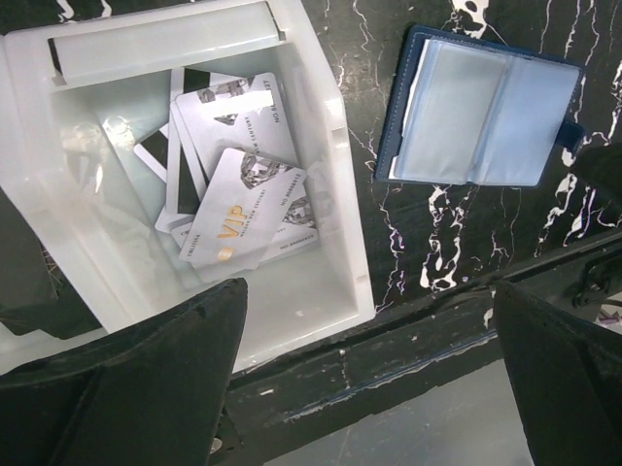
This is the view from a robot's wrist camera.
After spinning the image a full circle, would the white bin at pixel 86,193 lie left or right of centre?
Answer: Left.
Suppose the white bin at pixel 86,193 gets nudged to the right in the picture; would it end up more centred?
Answer: Yes.
